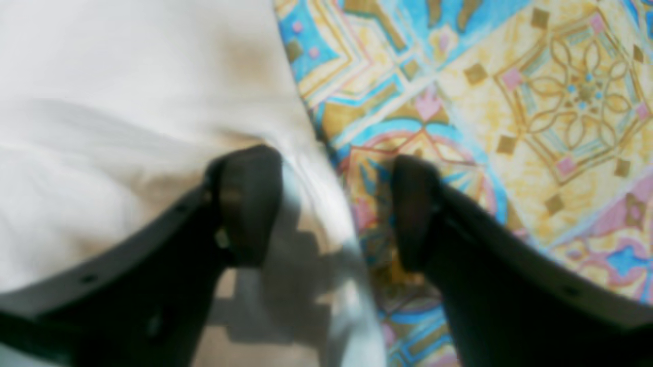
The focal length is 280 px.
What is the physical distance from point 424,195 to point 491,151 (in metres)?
0.055

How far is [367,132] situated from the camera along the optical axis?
11.6 cm

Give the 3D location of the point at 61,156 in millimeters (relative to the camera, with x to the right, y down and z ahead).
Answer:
(-114, -12, 118)

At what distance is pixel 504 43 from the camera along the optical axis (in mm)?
111

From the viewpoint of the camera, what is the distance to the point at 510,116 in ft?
0.376

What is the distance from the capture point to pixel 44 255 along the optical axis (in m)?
0.122

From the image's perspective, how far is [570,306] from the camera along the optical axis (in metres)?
0.047

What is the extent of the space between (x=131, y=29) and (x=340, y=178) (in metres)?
0.105

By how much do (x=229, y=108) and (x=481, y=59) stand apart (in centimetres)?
10.4

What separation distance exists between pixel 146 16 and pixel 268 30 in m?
0.050

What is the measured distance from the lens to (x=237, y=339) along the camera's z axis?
0.115 m

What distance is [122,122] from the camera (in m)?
0.117

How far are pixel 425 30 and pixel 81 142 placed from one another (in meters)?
0.150

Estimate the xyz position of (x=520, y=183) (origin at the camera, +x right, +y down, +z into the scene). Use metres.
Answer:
(0.082, 0.000, 0.118)

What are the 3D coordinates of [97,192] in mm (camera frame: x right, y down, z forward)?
(-99, 4, 119)

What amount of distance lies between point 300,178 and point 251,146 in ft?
0.083

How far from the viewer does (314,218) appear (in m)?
0.106

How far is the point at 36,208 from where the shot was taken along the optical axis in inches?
4.77
